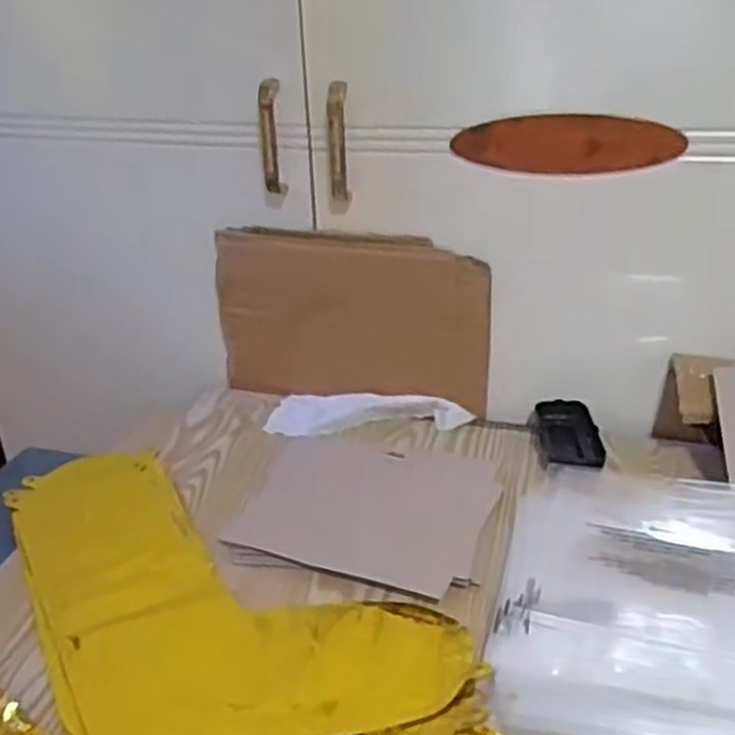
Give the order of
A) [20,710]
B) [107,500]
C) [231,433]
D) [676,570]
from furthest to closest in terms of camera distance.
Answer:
[231,433] > [107,500] > [676,570] > [20,710]

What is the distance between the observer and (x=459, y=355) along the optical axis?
2.761 ft

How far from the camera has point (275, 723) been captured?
518 millimetres

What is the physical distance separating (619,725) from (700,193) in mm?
480

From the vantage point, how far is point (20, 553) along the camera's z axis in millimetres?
671

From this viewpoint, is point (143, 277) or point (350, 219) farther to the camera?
point (143, 277)

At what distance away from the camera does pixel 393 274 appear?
2.708 feet

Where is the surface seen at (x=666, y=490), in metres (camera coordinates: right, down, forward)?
(0.250, 0.103, 0.701)

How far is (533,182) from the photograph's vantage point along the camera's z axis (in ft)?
2.568

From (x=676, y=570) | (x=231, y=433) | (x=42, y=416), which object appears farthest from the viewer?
(x=42, y=416)

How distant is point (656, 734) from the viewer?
19.91 inches

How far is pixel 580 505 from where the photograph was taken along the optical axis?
699 millimetres

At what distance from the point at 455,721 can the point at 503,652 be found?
61mm

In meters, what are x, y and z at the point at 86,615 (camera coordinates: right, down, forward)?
(-0.207, 0.183, 0.614)

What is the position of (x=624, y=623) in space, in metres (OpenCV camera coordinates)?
(0.179, 0.178, 0.577)

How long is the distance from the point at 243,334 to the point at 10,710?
18.19 inches

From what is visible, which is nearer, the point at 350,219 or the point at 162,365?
the point at 350,219

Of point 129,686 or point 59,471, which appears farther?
point 59,471

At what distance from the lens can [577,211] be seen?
0.793 meters

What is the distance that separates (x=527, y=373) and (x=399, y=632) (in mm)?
350

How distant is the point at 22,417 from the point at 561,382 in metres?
0.744

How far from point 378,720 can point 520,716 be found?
89mm

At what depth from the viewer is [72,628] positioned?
60.3cm
